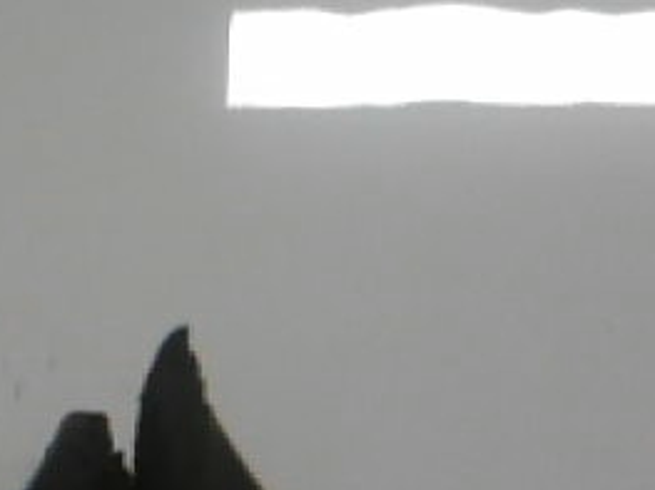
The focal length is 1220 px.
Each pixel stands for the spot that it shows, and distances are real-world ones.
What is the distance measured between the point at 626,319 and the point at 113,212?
17.8 centimetres

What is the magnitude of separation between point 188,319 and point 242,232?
3.7 centimetres

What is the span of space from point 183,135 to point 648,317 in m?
0.17

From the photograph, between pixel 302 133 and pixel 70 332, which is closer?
pixel 70 332

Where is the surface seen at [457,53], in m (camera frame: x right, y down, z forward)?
(0.047, -0.071, 0.460)

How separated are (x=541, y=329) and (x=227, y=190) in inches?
4.56

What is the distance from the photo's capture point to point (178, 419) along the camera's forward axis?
110mm

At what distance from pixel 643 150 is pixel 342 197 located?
112 millimetres

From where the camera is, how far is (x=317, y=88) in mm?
446

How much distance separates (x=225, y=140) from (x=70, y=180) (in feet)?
0.19

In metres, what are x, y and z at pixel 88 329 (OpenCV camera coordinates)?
(-0.079, 0.028, 0.397)

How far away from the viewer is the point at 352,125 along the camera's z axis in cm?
44.4

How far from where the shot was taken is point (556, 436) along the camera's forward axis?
0.42 m

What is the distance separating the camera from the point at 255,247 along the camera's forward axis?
16.55 inches

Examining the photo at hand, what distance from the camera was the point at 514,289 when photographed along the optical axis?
43.3 cm

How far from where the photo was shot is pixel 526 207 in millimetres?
446

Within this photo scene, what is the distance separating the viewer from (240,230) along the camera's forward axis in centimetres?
42.2

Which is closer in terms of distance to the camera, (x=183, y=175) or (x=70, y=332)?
(x=70, y=332)

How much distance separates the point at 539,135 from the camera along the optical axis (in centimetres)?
45.7

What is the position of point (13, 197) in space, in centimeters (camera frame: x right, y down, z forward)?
(-10.7, -1.6, 41.0)
